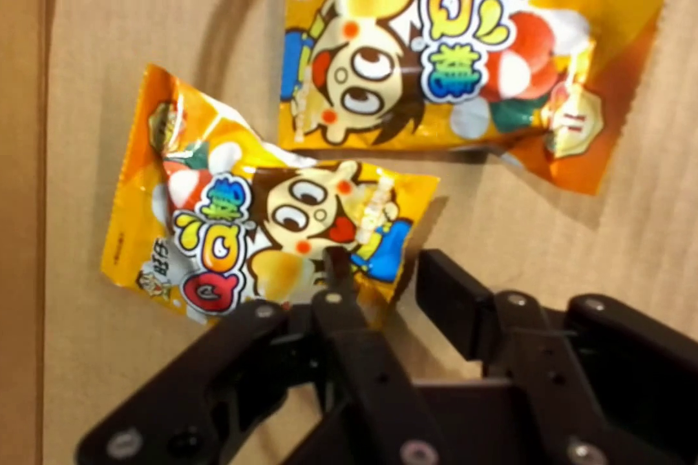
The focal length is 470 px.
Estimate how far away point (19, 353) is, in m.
0.230
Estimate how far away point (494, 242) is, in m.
0.164
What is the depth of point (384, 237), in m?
0.162
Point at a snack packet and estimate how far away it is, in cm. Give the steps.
Pixel: (234, 208)
Edges: (121, 171), (397, 281)
Size in pixels = √((397 − 121)² + (281 − 171)²) = 297 px
Real size ≈ 10.8 cm
Depth = focal length × real size ÷ size in pixels = 470 × 10.8 ÷ 297 = 17.1 cm
